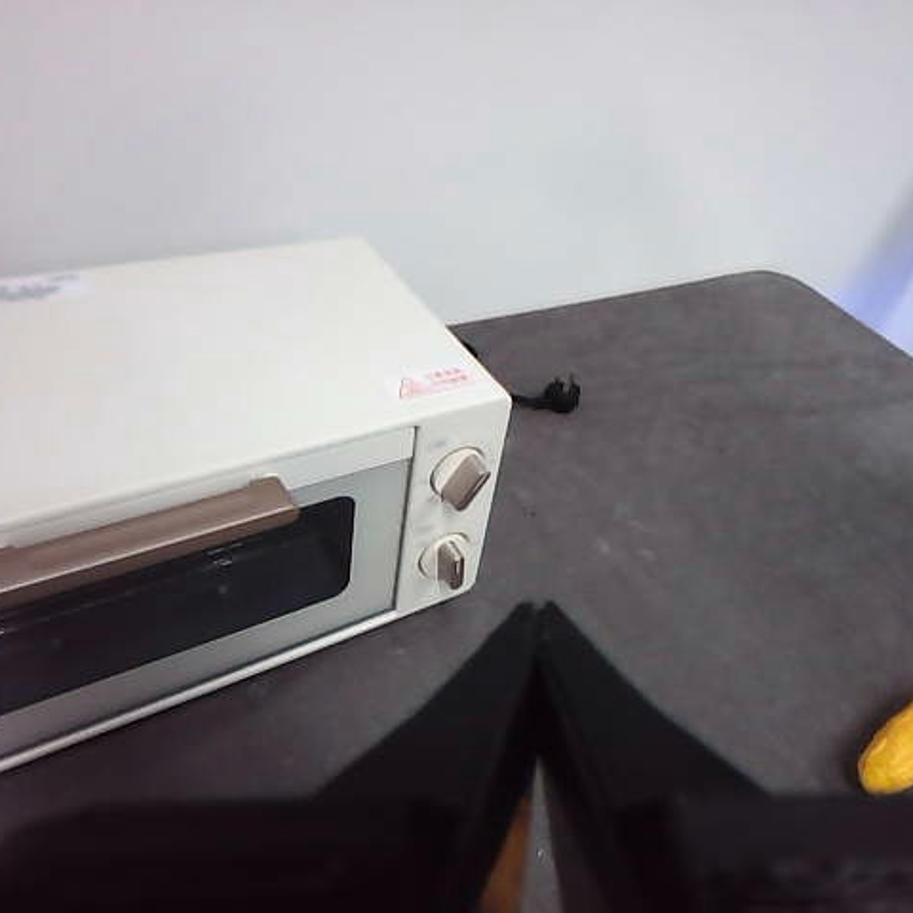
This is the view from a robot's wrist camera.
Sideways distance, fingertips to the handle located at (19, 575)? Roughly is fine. 22 centimeters to the left
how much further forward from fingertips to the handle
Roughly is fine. 22 centimeters
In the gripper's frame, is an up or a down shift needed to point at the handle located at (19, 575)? down
